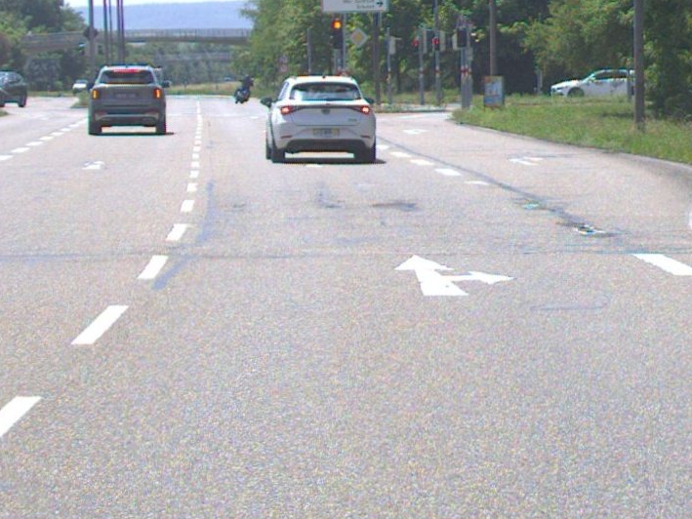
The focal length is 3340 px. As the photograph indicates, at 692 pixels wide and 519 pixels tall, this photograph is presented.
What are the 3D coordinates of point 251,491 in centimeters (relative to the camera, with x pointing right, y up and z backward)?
(-33, -81, -1195)

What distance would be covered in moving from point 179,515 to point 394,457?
1773 millimetres

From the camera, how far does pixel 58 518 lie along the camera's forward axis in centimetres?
1136

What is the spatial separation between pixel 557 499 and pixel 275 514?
1056 millimetres

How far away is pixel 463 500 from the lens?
1168 centimetres

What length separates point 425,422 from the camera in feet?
46.6

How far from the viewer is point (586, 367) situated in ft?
54.8

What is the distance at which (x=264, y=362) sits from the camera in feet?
55.9

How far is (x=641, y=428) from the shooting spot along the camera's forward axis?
546 inches

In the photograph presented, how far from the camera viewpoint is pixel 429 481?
1222cm

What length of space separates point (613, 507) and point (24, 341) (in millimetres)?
7311

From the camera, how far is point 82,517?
1135cm

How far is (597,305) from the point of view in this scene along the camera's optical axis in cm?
2090

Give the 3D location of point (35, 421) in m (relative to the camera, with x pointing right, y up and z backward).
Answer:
(-1.31, -0.68, -14.26)

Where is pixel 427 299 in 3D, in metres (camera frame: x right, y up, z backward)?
(0.52, -0.25, -21.45)
